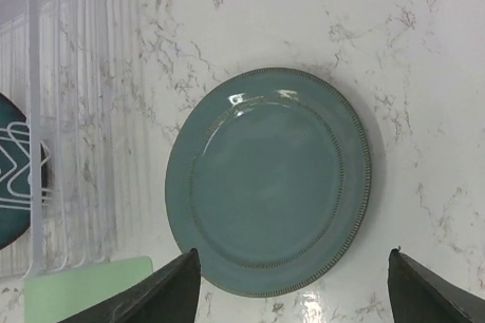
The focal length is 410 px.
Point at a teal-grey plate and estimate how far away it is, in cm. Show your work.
Location: (268, 172)
Opposite edges: (267, 69), (267, 296)
Size in pixels = 296 - 69 = 227 px
Actual size ≈ 21.8 cm
Distance = focal length * actual size / size in pixels = 410 * 21.8 / 227 = 39.4 cm
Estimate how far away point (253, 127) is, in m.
0.408
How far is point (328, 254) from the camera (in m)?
0.362
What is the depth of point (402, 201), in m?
0.360
